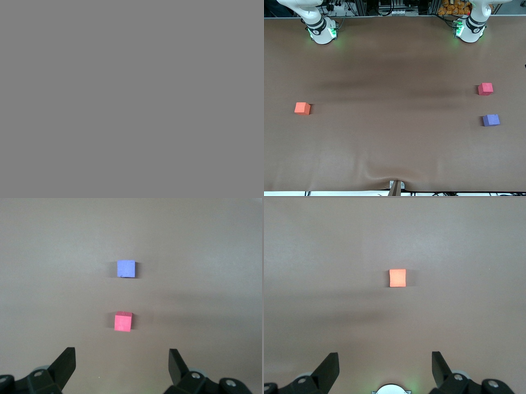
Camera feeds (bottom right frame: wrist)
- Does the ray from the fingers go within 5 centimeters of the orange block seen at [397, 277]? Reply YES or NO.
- NO
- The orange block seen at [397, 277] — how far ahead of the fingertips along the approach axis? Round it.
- About 0.44 meters along the axis.
